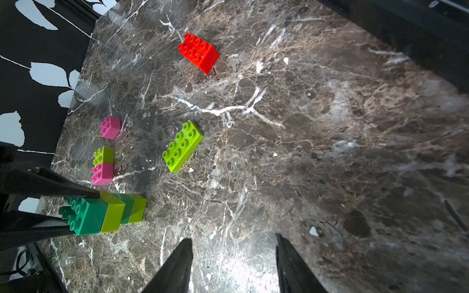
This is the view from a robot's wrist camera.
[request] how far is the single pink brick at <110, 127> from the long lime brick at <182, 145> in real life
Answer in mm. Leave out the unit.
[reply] 209
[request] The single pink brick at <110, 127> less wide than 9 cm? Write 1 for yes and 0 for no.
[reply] 1
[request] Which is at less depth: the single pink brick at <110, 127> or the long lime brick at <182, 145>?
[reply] long lime brick
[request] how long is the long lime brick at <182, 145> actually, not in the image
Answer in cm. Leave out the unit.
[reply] 6.5
